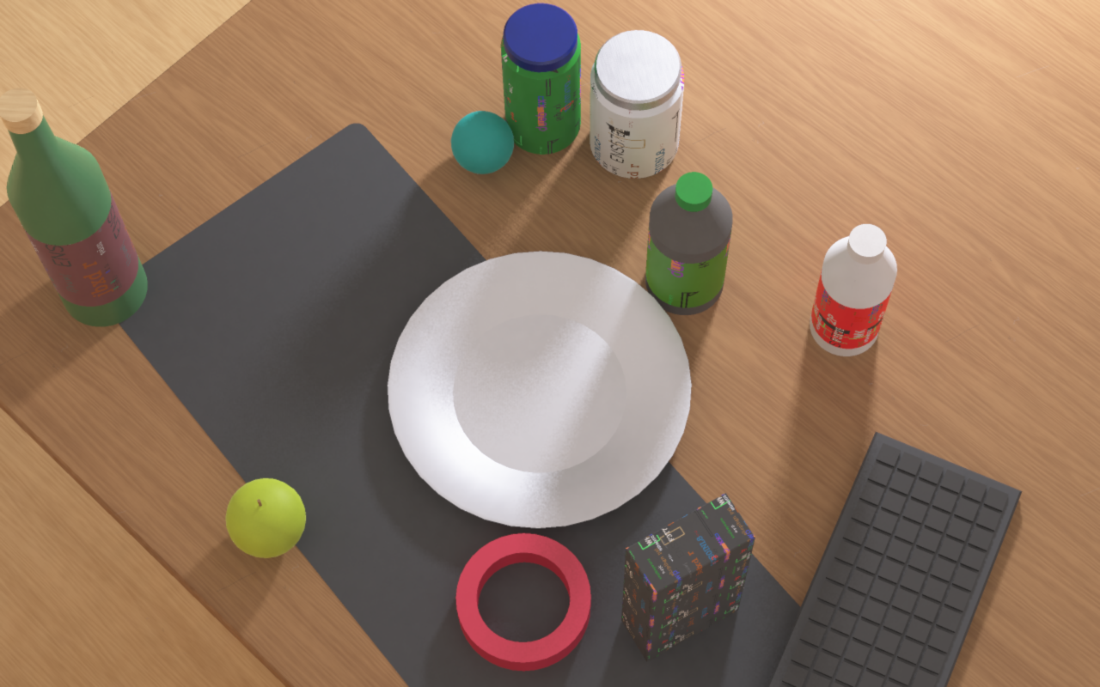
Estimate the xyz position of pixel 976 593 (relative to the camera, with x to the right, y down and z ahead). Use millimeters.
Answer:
(346, 203, 1599)

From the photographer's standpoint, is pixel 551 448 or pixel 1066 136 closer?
pixel 551 448

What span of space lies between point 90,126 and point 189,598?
0.66 meters

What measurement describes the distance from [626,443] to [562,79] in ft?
1.04

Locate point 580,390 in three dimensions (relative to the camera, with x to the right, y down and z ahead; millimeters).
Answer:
(26, 40, 1692)

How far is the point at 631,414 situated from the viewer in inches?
66.12

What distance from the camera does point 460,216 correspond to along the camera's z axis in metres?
1.77

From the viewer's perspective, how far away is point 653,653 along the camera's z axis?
1.58 m

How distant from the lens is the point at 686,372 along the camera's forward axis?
168.2 cm

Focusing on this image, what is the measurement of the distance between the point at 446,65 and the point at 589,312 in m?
0.29

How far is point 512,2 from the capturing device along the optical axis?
187.2 cm

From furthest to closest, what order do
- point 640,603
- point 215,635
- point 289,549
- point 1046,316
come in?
1. point 215,635
2. point 1046,316
3. point 289,549
4. point 640,603

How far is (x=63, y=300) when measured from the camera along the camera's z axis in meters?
1.71

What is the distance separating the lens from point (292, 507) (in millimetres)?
1599

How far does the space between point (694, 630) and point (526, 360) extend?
28.2 centimetres

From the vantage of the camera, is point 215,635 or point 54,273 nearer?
point 54,273

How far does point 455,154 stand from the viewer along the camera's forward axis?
1.76m

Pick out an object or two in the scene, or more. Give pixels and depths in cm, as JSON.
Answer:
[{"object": "ball", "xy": [482, 142], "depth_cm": 174.4}, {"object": "plate", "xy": [539, 389], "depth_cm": 169.3}]
